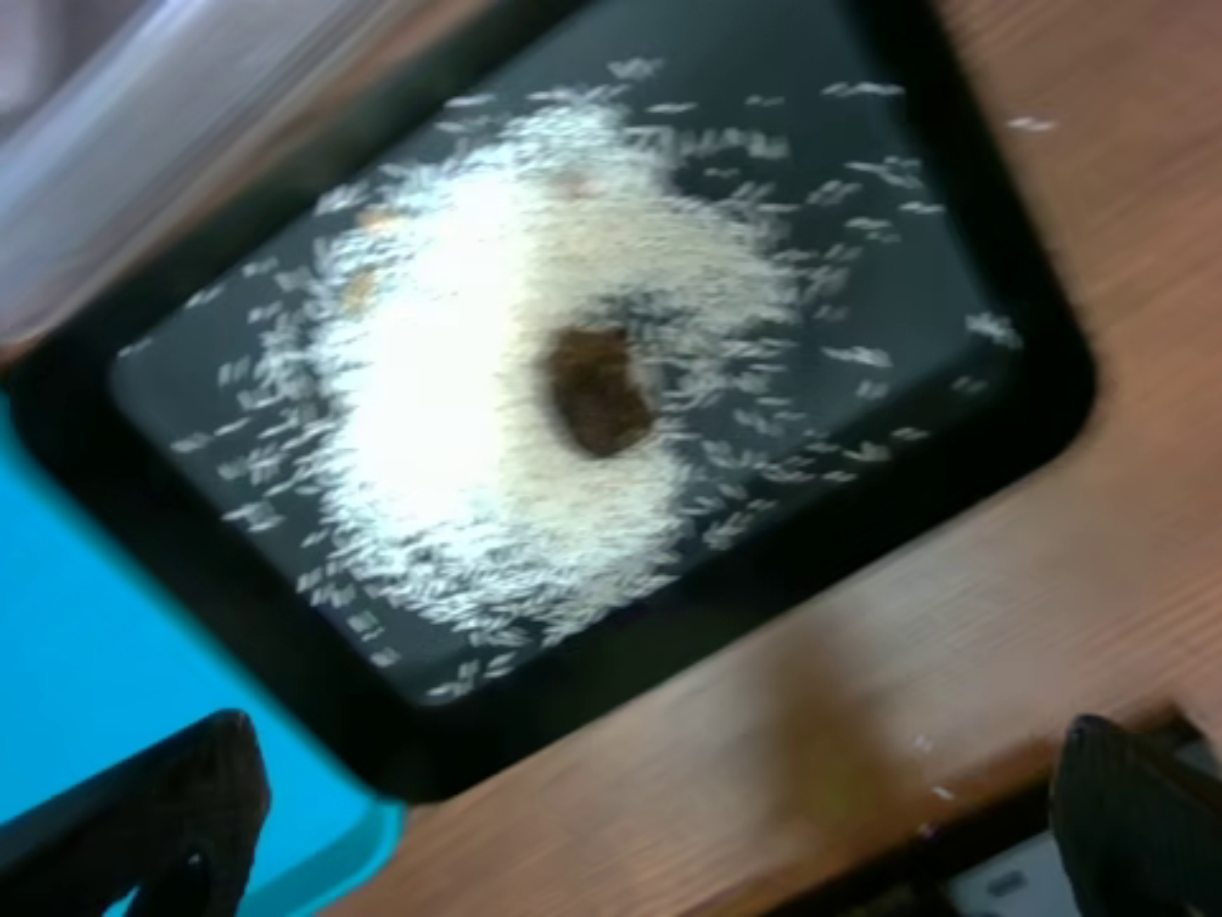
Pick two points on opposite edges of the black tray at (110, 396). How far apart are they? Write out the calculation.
Physical span: about 27.3 cm
Opposite edges: (165, 580), (979, 116)
Span in pixels = sqrt((979 - 165)^2 + (580 - 116)^2) = 937 px
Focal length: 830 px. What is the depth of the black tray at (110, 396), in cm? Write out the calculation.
Distance = focal length * physical span / span in pixels = 830 * 27.3 / 937 = 24.2 cm
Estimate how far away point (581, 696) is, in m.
0.286
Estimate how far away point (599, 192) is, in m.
0.245
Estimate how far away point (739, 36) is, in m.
0.232
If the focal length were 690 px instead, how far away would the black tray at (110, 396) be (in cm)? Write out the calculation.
Distance = focal length * physical span / span in pixels = 690 * 27.3 / 937 = 20.1 cm
